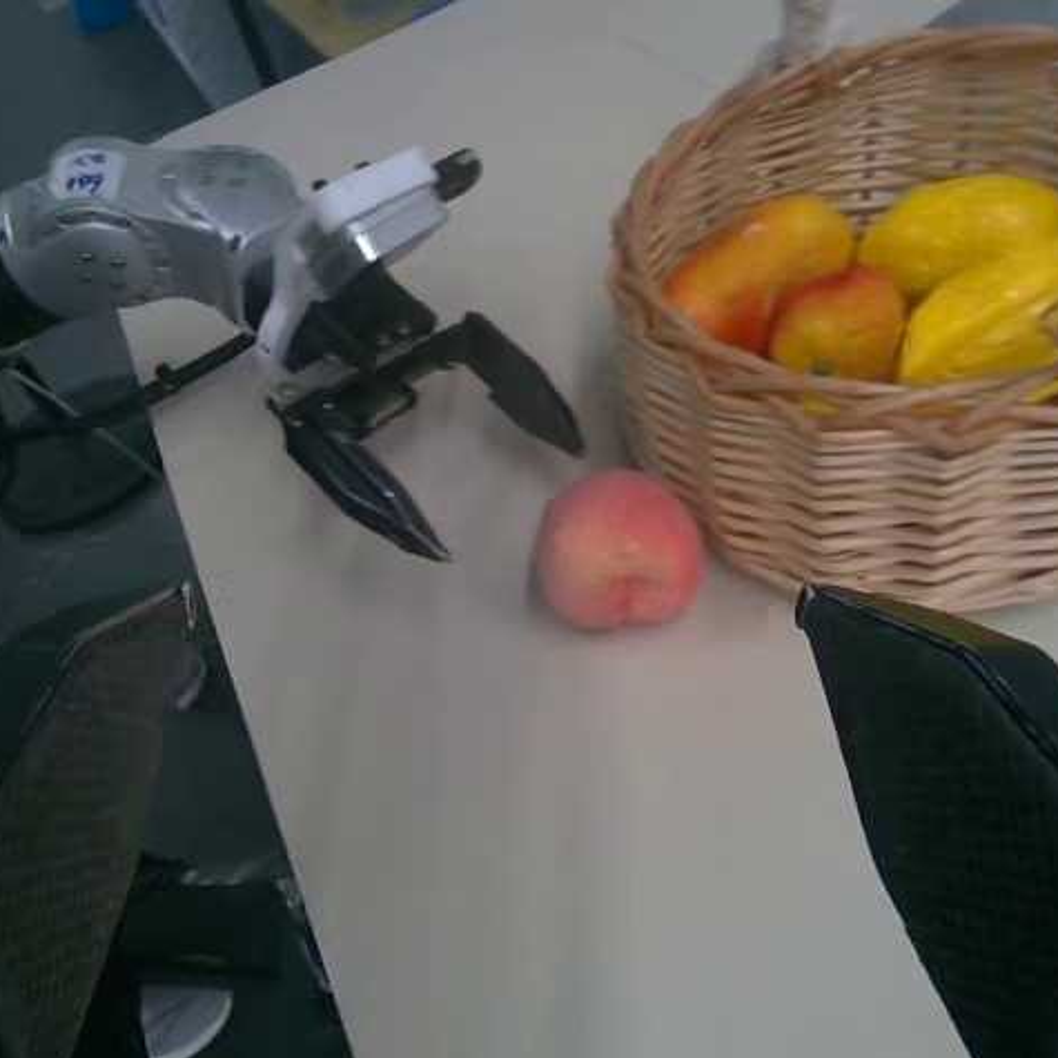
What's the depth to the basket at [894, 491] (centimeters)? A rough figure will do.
26 centimeters
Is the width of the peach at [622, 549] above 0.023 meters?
Yes
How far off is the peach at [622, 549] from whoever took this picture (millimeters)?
300 millimeters
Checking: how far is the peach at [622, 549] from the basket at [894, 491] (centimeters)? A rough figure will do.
9 centimeters
